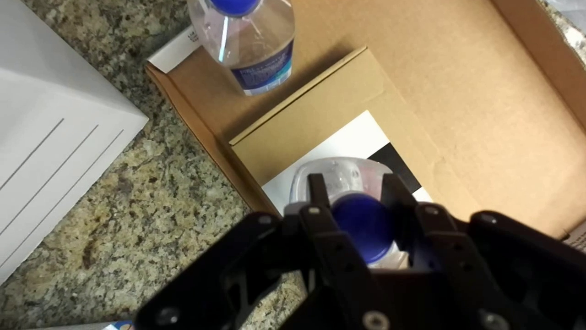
So how far away from us is the flat cardboard box at 316,123 in this picture?
A: 3.2 inches B: 6.4 inches C: 12.6 inches D: 1.6 inches
C: 12.6 inches
Which sits further from the lens, the spot at pixel 469,81 or the dark blue cap at 364,227?
A: the dark blue cap at 364,227 B: the spot at pixel 469,81
B: the spot at pixel 469,81
The granite counter at 138,220 is less than 30 inches from camera, true?
A: No B: Yes
B: Yes
How far is the spot at pixel 81,207 from where the picture was taken?
A: 13.7 inches B: 6.8 inches C: 3.4 inches
A: 13.7 inches
Estimate depth: the cardboard tray at 476,60.
A: 6.7 inches B: 3.2 inches C: 13.8 inches D: 28.4 inches
C: 13.8 inches
Which one's nearer, the spot at pixel 414,217 or the spot at pixel 544,137?
A: the spot at pixel 544,137 B: the spot at pixel 414,217
B: the spot at pixel 414,217
I want to know how far the spot at pixel 30,142 is from the camera.
A: 36.8 inches B: 17.8 inches C: 8.6 inches
C: 8.6 inches
